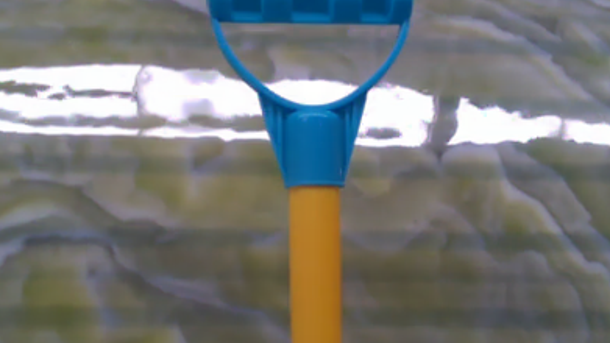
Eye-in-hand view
I need to know if point (x=320, y=158) is closer than 6.5 cm to the camera. no
How much distance separates the camera from point (x=514, y=161)? approx. 37.5 cm
Give me the depth of point (x=609, y=88). approx. 39.7 cm
